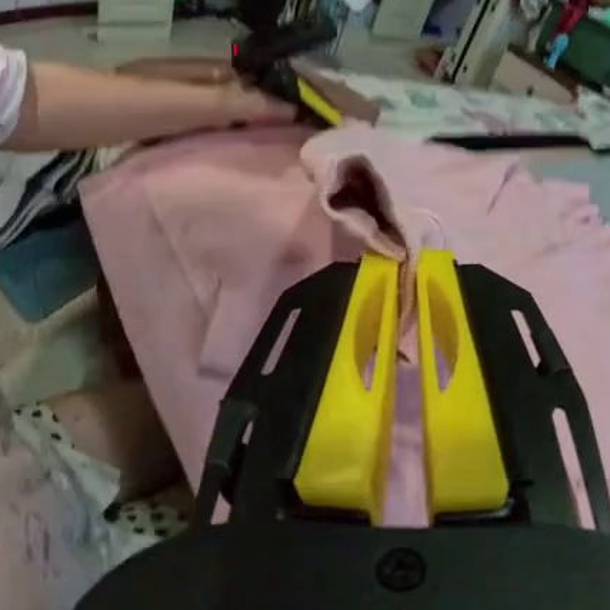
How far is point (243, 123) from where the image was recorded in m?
0.54

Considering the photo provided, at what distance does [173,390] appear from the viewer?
13.50 inches

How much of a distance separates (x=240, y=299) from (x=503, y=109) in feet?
3.50

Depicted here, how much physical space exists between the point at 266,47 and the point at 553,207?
21.93 inches

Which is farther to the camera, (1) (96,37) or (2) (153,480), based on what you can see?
(1) (96,37)

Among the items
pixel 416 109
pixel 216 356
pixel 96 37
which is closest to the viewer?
pixel 216 356

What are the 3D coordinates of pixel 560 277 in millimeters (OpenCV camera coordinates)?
(360, -33, 495)

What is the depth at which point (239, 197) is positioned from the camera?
460 millimetres

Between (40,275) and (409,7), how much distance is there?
2835 millimetres

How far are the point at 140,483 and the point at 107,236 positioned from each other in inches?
13.92

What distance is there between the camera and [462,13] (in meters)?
2.58

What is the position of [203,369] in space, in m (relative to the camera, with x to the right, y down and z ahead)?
(-0.088, 0.055, 0.348)

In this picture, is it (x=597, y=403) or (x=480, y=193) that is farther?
(x=480, y=193)

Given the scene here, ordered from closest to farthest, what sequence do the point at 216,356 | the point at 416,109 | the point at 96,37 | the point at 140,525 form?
the point at 216,356 < the point at 140,525 < the point at 416,109 < the point at 96,37

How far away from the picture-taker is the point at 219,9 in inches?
96.05

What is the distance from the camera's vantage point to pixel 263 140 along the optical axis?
21.06 inches

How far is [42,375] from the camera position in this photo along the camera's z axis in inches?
34.25

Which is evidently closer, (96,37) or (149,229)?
(149,229)

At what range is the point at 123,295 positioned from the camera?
1.268 ft

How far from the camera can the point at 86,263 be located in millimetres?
908

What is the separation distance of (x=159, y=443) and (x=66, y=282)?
0.55m

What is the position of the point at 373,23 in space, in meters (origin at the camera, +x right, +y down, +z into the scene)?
(0.397, -1.956, 2.374)

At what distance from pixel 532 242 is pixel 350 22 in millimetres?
2663
